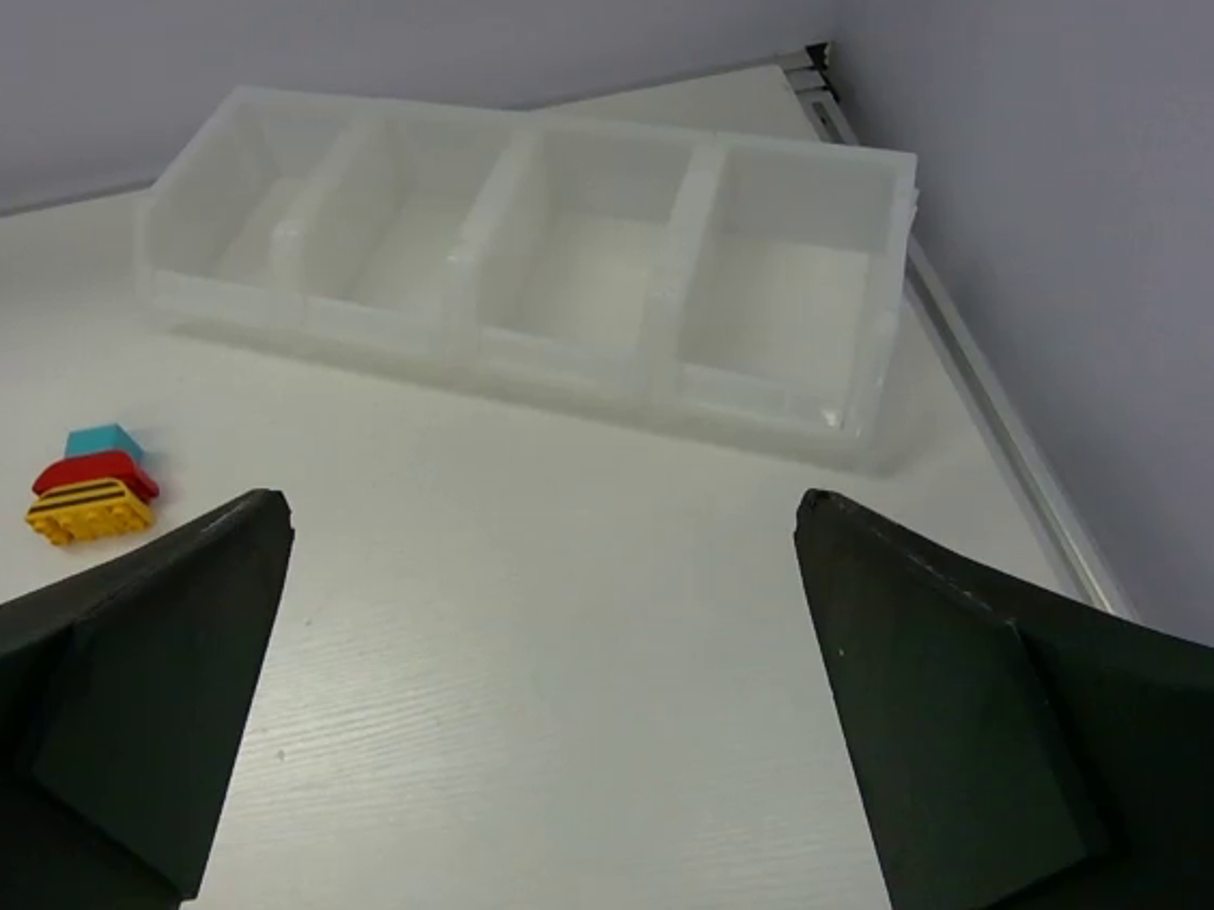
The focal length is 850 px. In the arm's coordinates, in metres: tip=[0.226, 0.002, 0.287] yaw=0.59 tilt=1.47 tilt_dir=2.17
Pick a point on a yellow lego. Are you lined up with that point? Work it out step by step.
Yellow lego: pixel (87, 510)
Spot straight below the gripper: (622, 802)
Offset right in the picture ≈ -0.295 m
Offset up in the picture ≈ 0.151 m
Picture right, in the arm's axes = (cos(yaw), sin(yaw)) = (cos(0.59), sin(0.59)) = (0.831, 0.556)
Picture up, in the arm's axes = (-sin(yaw), cos(yaw)) = (-0.556, 0.831)
Move = offset right × picture right + offset up × picture up = -0.295 × (0.831, 0.556) + 0.151 × (-0.556, 0.831) = (-0.329, -0.039) m
New position = tip + move = (0.226, 0.002) + (-0.329, -0.039) = (-0.103, -0.037) m
Distance to move = √((-0.329)² + (-0.039)²) = 0.331 m
Lined up (within 0.02 m)? 0.331 ≥ 0.02, so no
